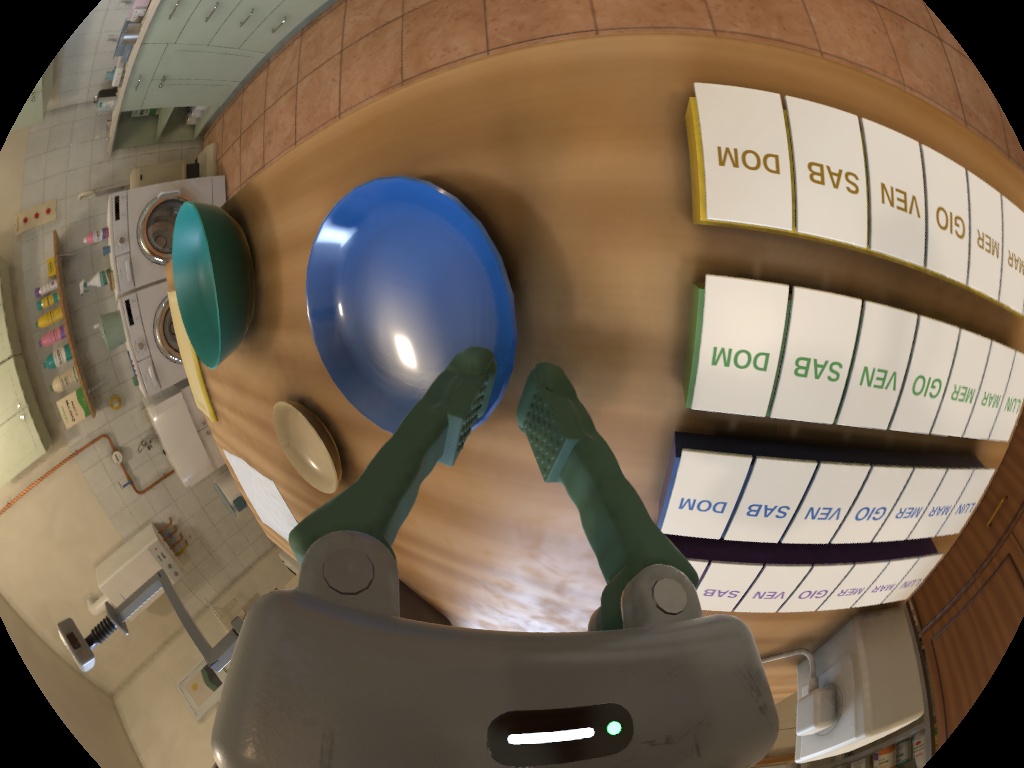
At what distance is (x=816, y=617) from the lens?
0.487 feet

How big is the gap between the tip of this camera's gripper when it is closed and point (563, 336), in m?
0.04

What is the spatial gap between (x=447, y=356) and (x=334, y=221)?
99 millimetres

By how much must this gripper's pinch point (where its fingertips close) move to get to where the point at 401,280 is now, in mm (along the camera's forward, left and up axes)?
(35, 58, 57)

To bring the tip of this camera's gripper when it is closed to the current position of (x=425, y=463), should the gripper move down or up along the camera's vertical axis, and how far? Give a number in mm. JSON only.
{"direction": "down", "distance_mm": 21}

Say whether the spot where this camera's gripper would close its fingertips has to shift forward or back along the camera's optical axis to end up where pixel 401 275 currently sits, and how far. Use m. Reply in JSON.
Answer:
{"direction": "forward", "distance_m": 0.034}

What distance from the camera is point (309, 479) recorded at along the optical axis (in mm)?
297

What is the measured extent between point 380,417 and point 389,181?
13.2 centimetres

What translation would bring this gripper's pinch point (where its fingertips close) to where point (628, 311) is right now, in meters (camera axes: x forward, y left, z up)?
(0.000, -0.052, 0.032)

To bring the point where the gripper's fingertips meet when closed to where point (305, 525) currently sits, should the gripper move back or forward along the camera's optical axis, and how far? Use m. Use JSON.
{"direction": "back", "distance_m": 0.082}

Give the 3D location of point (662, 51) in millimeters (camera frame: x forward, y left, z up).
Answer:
(81, -62, 136)

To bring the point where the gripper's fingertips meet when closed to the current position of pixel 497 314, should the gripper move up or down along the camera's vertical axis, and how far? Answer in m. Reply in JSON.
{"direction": "up", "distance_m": 0.033}

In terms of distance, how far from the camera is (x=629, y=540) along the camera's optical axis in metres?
0.07

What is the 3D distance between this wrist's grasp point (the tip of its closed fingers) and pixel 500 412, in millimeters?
50

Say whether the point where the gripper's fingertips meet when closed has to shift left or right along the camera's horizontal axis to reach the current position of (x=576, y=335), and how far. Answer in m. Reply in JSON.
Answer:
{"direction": "right", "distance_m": 0.031}

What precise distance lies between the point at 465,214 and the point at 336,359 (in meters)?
0.13

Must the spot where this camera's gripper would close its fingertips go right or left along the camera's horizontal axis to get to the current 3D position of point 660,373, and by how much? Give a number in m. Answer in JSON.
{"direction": "right", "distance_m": 0.068}

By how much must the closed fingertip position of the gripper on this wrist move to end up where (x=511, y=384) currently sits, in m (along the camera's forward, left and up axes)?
(0.038, -0.002, 0.001)

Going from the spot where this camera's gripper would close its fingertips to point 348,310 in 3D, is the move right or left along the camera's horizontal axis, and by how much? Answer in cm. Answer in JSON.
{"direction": "left", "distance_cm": 10.0}

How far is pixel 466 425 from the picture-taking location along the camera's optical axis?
0.10 meters
